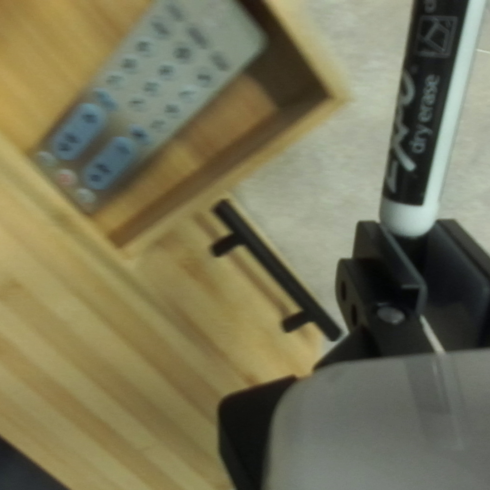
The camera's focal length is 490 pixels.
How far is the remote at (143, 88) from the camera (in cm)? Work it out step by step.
Actual size ≈ 4.8 cm
Edges: (112, 56), (181, 128)
Apparent size = √((181 - 112)² + (128 - 56)²) = 100 px
Distance from the camera = focal length · actual size / apparent size = 490 · 4.8 / 100 = 23.5 cm
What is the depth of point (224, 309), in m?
0.31
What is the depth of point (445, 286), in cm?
14.7
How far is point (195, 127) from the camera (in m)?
0.28
